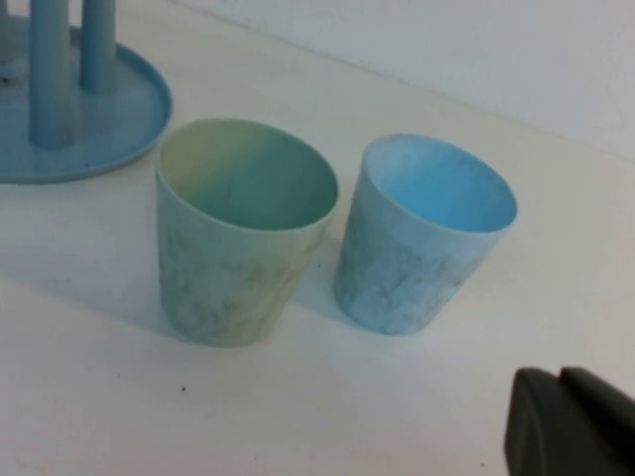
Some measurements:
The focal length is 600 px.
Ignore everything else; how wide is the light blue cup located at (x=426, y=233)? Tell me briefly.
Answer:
The light blue cup located at (x=426, y=233) has a width of 6.8 cm.
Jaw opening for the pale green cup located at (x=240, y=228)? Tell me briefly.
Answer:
Measured across, the pale green cup located at (x=240, y=228) comes to 6.9 cm.
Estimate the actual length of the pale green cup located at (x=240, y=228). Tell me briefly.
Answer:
Measured along its longest side, the pale green cup located at (x=240, y=228) is about 10.6 cm.
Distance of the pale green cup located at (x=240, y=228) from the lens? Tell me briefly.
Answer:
The camera is separated from the pale green cup located at (x=240, y=228) by 22.4 cm.
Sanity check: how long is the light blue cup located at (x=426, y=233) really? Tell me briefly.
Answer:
The length of the light blue cup located at (x=426, y=233) is about 10.4 cm.
